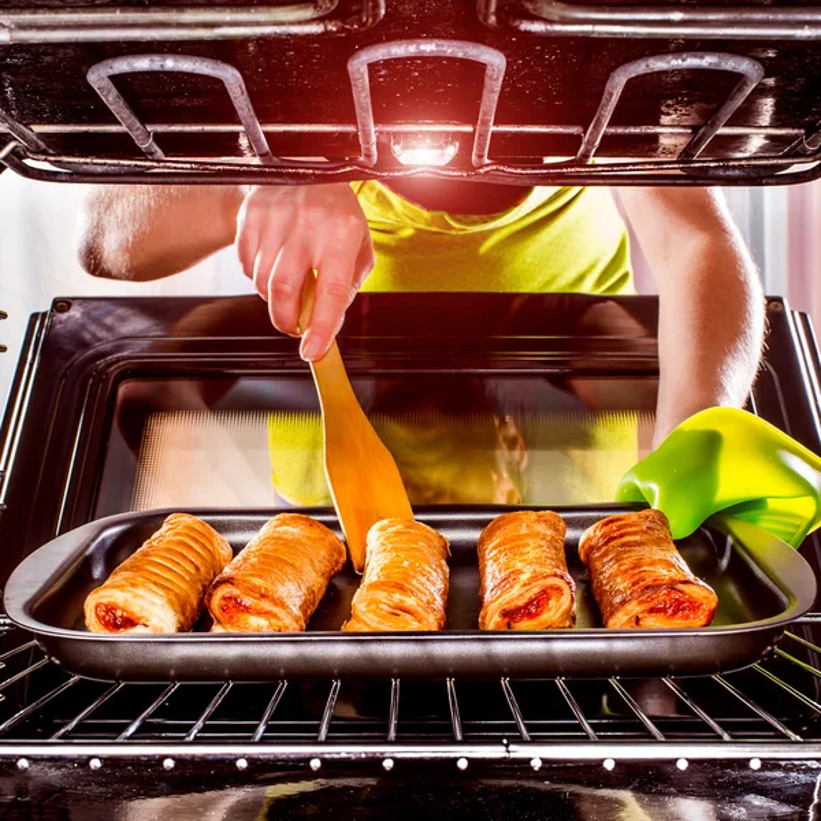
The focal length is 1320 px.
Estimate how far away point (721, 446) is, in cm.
84.4
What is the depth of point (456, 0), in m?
0.55
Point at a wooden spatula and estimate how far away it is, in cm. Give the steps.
Location: (352, 452)
Edges: (308, 277), (363, 567)
Size in pixels = √((363 - 308)² + (567 - 277)²) = 295 px
Physical size ≈ 18.9 cm
Distance from the camera = focal length · physical size / size in pixels = 1320 · 18.9 / 295 = 84.6 cm
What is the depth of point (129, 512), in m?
0.86
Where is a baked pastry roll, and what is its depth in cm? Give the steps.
Location: (160, 580)
Edges: (92, 631), (219, 534)
Size in pixels = √((219 - 92)² + (631 - 534)²) = 160 px
Physical size ≈ 9.3 cm
Distance from the camera = focal length · physical size / size in pixels = 1320 · 9.3 / 160 = 76.7 cm
